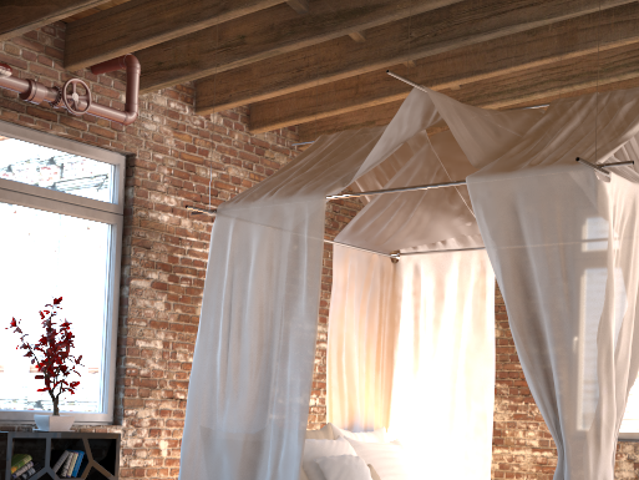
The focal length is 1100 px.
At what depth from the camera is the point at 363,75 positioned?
7.76 meters

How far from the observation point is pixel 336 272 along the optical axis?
6.96 meters

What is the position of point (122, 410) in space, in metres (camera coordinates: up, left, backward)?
(-1.12, 1.29, -7.14)

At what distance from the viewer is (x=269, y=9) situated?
677 centimetres

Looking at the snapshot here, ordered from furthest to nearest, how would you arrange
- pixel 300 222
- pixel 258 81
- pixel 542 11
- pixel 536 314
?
pixel 258 81 → pixel 542 11 → pixel 300 222 → pixel 536 314

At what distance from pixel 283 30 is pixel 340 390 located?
223 centimetres

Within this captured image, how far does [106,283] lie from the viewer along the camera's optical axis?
723 cm

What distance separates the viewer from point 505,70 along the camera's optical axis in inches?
279

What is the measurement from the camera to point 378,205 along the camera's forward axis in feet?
22.2

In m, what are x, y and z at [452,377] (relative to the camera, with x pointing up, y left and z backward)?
(-0.88, -0.86, -7.02)

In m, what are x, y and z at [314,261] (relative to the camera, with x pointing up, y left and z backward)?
(-0.11, 0.03, -5.56)

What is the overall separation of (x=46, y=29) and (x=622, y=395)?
4.16m

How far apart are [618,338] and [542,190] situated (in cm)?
74

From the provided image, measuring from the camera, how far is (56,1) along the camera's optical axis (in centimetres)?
613

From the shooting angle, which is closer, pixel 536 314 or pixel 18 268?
pixel 536 314

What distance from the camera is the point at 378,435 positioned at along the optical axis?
23.4 feet

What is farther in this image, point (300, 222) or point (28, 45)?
point (28, 45)

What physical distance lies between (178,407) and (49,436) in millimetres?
1400

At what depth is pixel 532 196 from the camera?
192 inches

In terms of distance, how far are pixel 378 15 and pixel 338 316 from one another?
1.86 m

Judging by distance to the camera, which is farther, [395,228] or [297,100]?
[297,100]

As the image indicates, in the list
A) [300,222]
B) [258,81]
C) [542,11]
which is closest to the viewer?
[300,222]

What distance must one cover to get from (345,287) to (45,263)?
1884mm
